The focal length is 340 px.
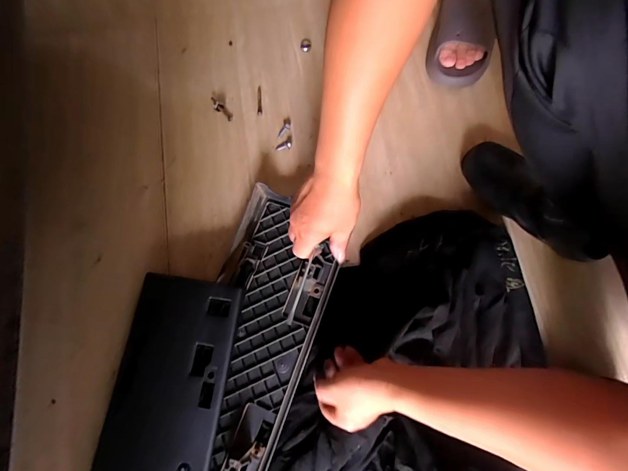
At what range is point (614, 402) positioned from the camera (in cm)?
27.7

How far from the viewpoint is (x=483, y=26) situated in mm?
583

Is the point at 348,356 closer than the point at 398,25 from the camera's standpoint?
No

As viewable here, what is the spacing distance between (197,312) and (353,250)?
24.7 cm

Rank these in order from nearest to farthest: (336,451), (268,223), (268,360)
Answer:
(336,451)
(268,360)
(268,223)

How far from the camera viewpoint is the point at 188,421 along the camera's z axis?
16.64 inches

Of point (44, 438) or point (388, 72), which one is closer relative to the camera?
point (388, 72)

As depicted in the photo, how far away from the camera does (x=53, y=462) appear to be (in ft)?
1.513

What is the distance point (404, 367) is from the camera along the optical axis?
393mm

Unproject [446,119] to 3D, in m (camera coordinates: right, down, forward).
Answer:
(0.234, -0.205, 0.602)

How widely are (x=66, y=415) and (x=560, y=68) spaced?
2.234 ft

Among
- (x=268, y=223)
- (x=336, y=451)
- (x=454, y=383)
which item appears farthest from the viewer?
(x=268, y=223)

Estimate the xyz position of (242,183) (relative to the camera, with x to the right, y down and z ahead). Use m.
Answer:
(-0.121, -0.087, 0.574)

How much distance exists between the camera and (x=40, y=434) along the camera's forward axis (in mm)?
462

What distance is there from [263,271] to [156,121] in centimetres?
33.3

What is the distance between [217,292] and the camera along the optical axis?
0.458m

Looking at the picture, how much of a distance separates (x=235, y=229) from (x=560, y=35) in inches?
17.91

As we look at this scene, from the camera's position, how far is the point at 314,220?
39.2 cm

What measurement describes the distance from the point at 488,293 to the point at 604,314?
0.738ft

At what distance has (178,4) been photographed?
25.53 inches

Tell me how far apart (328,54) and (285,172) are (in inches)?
11.04

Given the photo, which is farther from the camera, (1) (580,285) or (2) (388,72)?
(1) (580,285)

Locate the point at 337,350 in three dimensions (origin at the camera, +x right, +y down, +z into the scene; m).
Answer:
(0.031, 0.156, 0.464)
